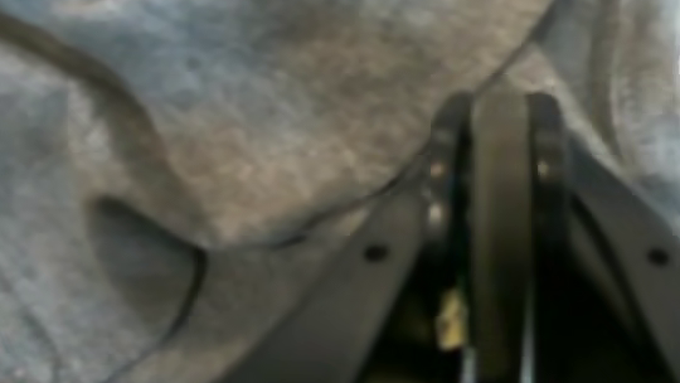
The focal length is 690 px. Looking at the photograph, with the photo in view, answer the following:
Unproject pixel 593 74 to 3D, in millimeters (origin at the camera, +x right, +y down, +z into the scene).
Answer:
(56, -26, 146)

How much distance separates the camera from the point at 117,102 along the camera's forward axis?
0.179m

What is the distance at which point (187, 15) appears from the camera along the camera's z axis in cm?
17.0

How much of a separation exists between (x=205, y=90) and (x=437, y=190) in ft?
0.299

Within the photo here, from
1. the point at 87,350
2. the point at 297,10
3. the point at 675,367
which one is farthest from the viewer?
the point at 87,350

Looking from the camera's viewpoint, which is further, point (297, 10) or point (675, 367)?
point (297, 10)

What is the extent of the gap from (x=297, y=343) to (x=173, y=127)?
0.364 feet

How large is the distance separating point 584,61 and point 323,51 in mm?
58

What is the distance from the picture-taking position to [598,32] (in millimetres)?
146

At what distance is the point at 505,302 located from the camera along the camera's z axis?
90 mm

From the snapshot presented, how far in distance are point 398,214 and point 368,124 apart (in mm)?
69

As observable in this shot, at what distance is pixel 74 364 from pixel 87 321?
0.013m

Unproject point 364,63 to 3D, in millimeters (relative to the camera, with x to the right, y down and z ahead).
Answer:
(6, -28, 157)

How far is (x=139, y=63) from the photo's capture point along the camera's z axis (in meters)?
0.176

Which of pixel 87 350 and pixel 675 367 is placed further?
pixel 87 350

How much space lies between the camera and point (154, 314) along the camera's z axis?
190 mm

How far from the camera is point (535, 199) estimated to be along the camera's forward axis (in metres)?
0.089

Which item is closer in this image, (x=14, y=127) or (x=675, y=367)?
(x=675, y=367)

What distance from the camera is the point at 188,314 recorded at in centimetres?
18.9

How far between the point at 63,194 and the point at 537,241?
137 millimetres

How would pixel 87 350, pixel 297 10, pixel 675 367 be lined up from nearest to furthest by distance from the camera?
1. pixel 675 367
2. pixel 297 10
3. pixel 87 350

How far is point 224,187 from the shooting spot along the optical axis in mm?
172

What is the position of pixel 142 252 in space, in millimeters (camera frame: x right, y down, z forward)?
(-46, 15, 187)
